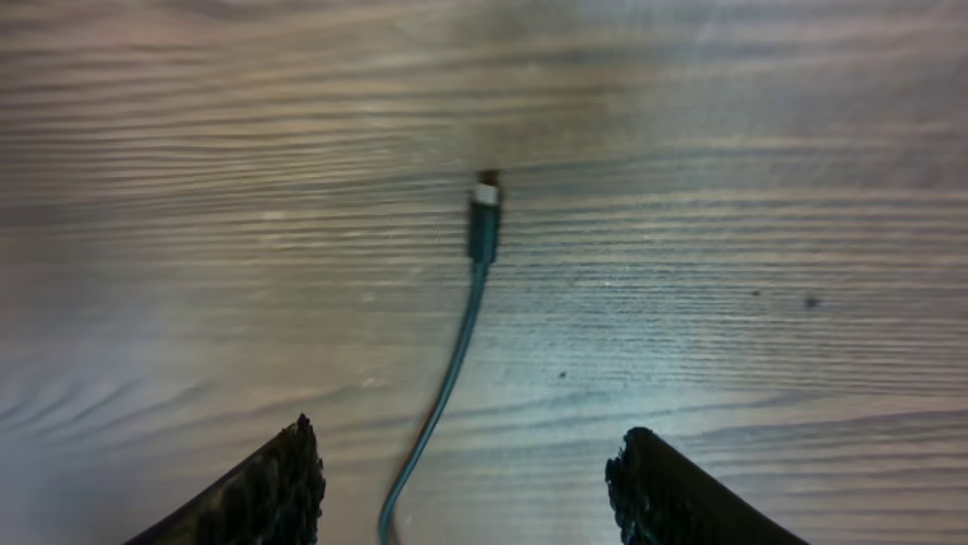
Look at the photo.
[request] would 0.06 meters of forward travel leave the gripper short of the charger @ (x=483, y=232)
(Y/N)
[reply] Y
